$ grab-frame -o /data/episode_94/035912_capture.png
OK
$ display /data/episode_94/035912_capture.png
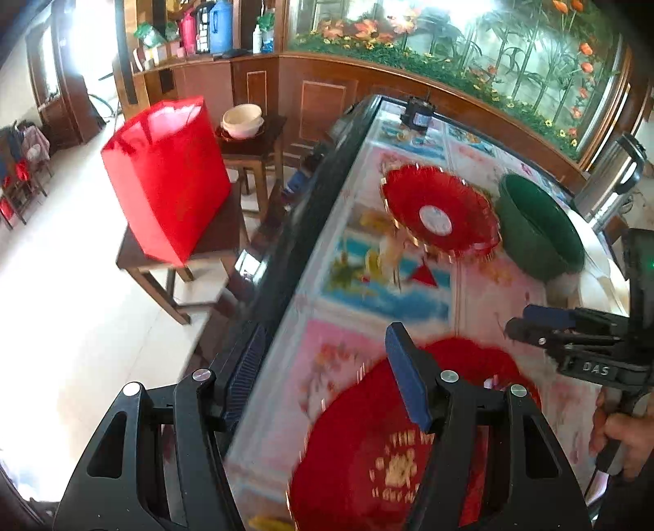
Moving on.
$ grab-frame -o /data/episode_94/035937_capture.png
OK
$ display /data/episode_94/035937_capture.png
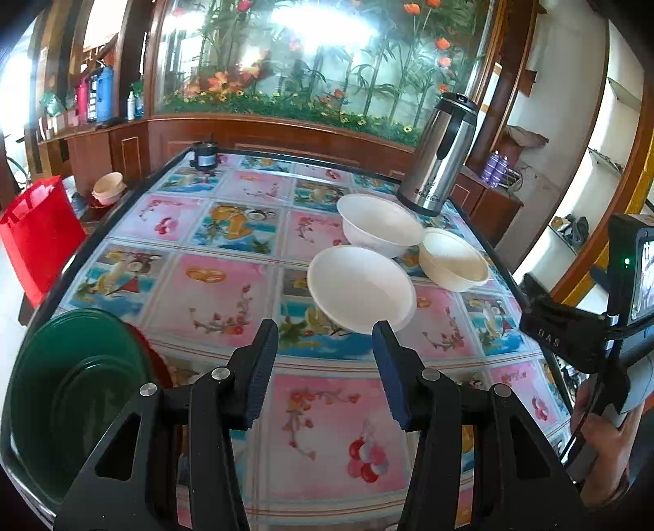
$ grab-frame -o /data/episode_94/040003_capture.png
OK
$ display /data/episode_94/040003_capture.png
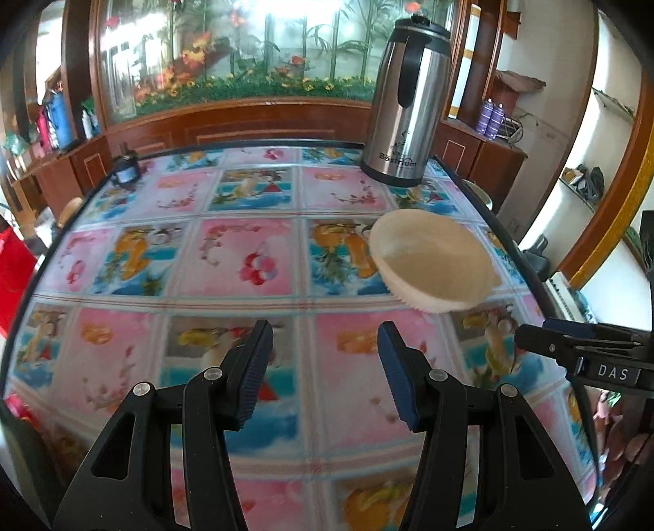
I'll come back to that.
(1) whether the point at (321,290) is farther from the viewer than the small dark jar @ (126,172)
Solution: Nope
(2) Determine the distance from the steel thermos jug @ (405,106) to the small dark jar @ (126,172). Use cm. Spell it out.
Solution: Fifty centimetres
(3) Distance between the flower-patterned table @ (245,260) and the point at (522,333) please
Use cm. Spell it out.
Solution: Twenty-seven centimetres
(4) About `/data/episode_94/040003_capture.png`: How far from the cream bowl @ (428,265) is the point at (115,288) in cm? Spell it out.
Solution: Thirty-eight centimetres
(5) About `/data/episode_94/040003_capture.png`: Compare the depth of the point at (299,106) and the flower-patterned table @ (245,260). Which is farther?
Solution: The point at (299,106)
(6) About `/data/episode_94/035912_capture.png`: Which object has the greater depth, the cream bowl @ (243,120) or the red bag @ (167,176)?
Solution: The cream bowl
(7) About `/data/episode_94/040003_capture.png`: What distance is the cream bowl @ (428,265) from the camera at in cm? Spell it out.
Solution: Twenty-nine centimetres
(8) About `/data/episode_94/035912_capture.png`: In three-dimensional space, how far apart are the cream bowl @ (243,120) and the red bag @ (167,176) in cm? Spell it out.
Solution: Fifty-seven centimetres
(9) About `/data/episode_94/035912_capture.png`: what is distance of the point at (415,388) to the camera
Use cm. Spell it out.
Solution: Eight centimetres
